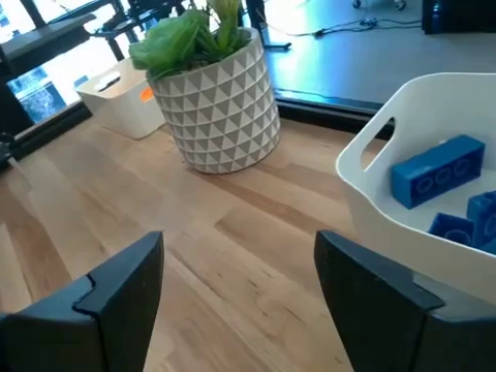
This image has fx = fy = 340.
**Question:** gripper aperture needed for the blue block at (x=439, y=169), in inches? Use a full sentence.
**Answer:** Width-wise, the blue block at (x=439, y=169) comes in at 1.4 inches.

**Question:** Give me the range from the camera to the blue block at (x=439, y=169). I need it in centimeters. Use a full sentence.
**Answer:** The blue block at (x=439, y=169) sits 24.8 centimeters from the camera.

